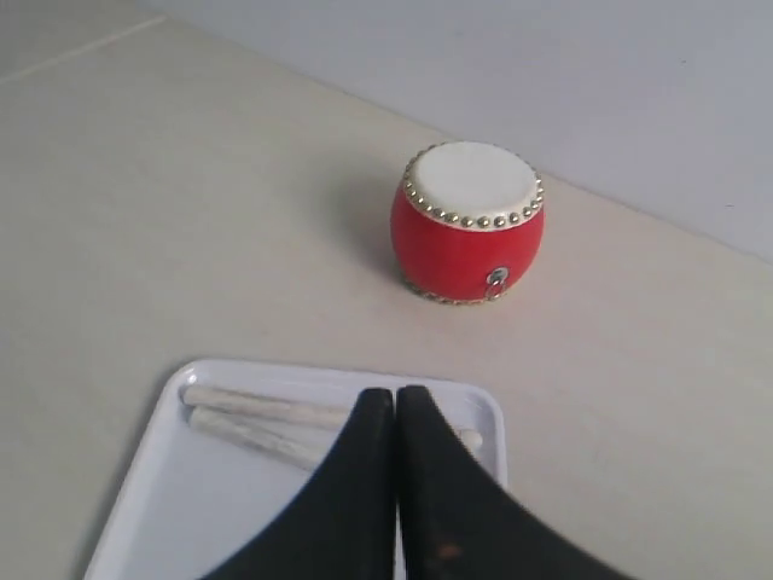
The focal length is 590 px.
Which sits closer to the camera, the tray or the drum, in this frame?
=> The tray.
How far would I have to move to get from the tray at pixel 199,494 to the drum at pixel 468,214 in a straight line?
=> 28.5 centimetres.
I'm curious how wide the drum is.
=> 12.9 centimetres.
